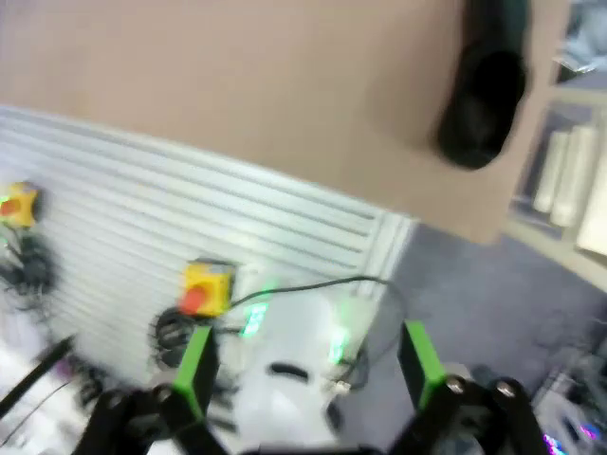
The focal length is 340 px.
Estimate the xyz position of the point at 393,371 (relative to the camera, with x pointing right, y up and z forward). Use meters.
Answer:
(0.432, -0.651, 1.522)

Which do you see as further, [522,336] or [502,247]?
[522,336]

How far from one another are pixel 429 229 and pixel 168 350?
1.045 metres

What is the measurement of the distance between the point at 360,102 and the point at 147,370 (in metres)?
0.722

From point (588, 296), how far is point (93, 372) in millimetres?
2066

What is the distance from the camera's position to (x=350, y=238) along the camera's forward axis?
556 mm

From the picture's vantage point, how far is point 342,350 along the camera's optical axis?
0.589 meters

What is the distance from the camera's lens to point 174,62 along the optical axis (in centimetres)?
37.4

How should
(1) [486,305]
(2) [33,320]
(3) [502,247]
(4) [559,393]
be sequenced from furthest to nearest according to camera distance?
(4) [559,393]
(1) [486,305]
(3) [502,247]
(2) [33,320]

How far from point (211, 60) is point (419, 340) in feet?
1.265

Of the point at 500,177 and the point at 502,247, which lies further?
the point at 502,247

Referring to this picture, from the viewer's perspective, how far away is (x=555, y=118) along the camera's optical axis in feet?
3.441

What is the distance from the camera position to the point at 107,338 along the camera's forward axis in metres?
0.700

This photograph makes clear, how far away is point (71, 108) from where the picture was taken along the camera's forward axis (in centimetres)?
40.9

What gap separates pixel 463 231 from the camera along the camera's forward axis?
397 mm

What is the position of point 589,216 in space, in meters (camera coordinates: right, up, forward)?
(0.620, 0.039, 0.558)

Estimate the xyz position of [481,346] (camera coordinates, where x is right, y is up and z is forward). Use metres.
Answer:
(0.859, -0.537, 1.445)

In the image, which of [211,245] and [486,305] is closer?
[211,245]

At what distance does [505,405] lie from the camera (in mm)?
83

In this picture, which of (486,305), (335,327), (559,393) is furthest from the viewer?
(559,393)

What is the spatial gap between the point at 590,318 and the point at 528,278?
0.569m

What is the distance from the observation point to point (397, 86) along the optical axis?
35.2cm

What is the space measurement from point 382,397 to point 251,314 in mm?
1307
